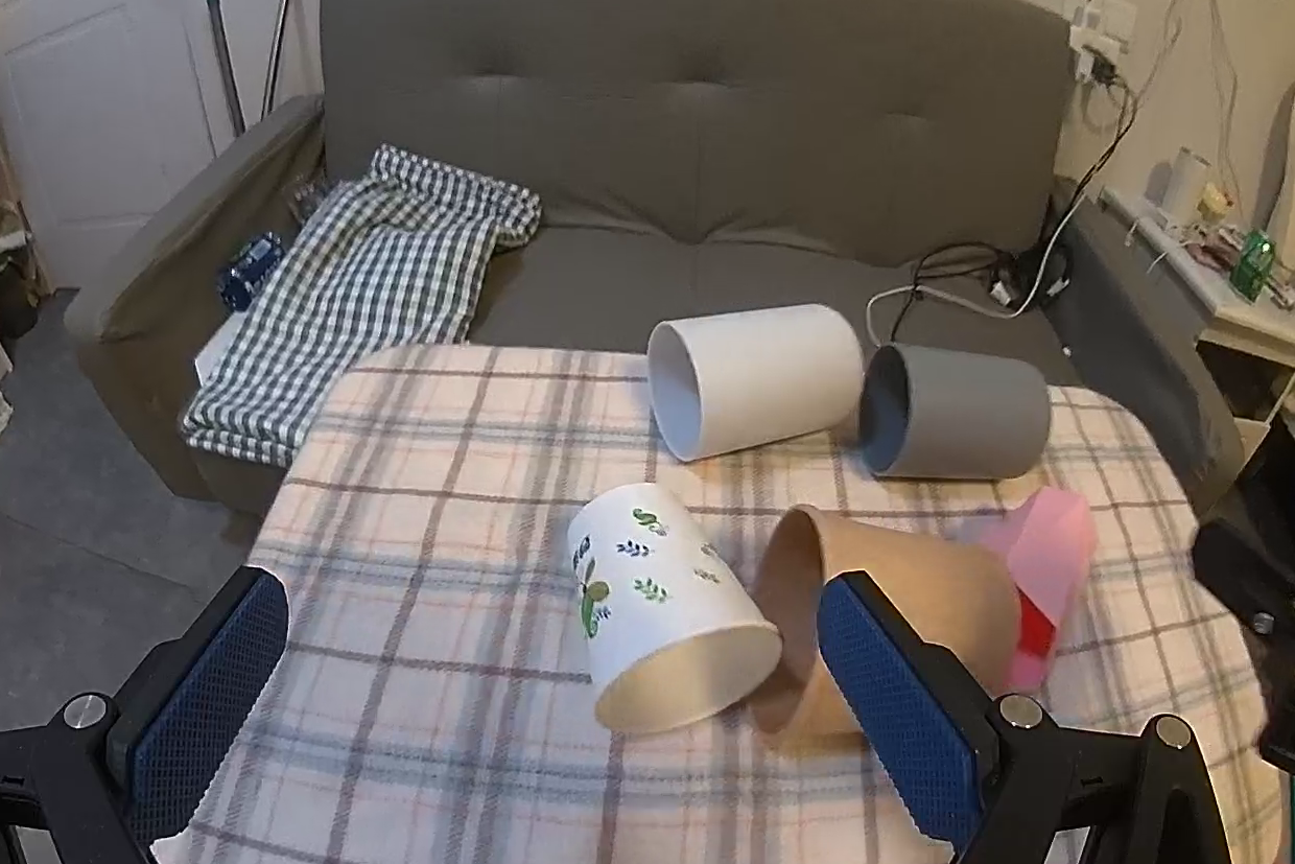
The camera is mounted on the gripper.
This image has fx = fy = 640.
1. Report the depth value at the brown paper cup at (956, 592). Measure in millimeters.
186 mm.
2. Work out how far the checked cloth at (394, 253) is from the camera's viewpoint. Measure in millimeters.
769 mm.
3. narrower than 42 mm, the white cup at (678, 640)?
No.
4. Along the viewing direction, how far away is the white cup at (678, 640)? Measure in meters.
0.190 m.
